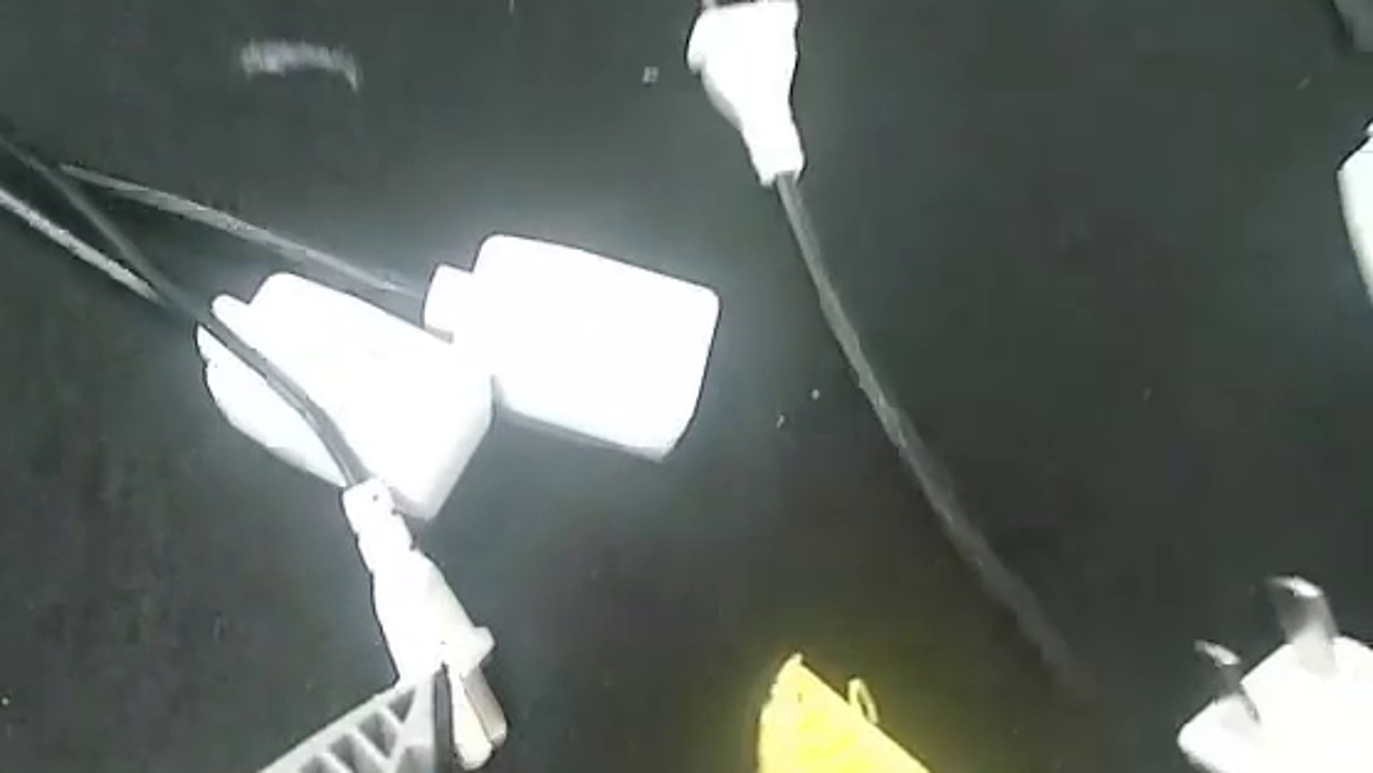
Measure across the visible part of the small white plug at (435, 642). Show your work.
True size ≈ 5.0 cm
Opposite edges: (345, 515), (502, 736)
Apparent size = √((502 − 345)² + (736 − 515)²) = 271 px
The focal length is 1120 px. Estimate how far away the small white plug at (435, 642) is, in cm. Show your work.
Distance = focal length × true size / apparent size = 1120 × 5.0 / 271 = 20.7 cm
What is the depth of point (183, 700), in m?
0.207
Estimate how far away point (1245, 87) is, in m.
0.271
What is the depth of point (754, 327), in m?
0.241
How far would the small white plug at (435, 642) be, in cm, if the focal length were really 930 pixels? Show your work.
Distance = focal length × true size / apparent size = 930 × 5.0 / 271 = 17.2 cm
